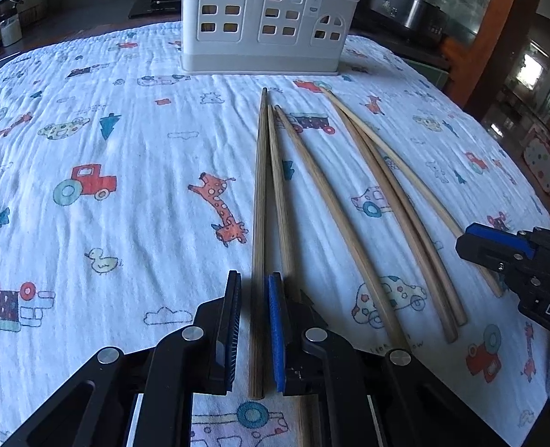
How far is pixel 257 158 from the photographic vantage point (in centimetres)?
17.8

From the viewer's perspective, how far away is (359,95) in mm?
275

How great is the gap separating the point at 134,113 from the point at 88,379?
0.20 meters

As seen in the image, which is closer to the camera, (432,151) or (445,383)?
(445,383)

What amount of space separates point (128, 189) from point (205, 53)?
6.87 inches

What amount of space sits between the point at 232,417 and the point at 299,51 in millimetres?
319

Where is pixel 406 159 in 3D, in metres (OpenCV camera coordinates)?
(0.117, -0.054, 0.218)

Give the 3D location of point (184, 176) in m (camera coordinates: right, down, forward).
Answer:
(-0.055, -0.028, 0.160)

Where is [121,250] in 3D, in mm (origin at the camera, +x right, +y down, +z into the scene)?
(-77, 14, 124)

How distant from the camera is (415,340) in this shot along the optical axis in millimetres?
124

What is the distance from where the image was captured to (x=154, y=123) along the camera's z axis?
7.27 inches

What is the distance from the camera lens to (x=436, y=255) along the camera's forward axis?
156 mm

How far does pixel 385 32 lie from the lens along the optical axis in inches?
29.54

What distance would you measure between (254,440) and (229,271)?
0.08 m

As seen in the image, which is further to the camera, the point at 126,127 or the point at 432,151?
the point at 432,151

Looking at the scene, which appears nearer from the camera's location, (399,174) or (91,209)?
(91,209)

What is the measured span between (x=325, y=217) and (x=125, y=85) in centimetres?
22.7

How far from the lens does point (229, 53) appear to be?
0.24 m

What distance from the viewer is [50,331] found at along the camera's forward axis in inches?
3.53

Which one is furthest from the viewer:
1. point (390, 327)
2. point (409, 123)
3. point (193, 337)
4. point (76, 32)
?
point (76, 32)

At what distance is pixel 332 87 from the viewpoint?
0.28 m

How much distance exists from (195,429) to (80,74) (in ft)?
1.16

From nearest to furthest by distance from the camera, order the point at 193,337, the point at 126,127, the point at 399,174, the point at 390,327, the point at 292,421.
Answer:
the point at 193,337 → the point at 292,421 → the point at 390,327 → the point at 126,127 → the point at 399,174
